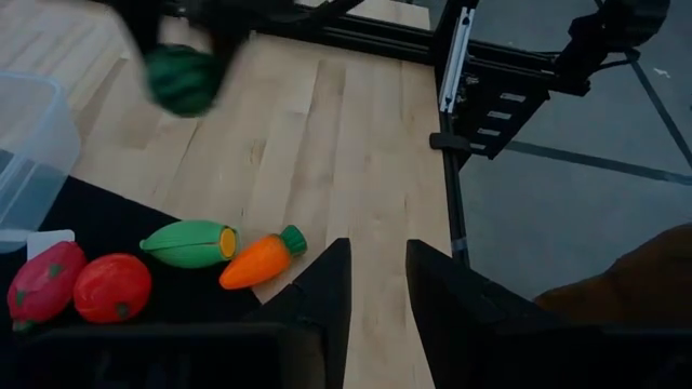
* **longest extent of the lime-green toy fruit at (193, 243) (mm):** 93
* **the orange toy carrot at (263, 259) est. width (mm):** 38
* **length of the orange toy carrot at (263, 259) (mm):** 91
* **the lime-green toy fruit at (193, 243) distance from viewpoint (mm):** 321
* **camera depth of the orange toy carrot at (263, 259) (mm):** 340
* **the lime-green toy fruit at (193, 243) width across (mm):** 45
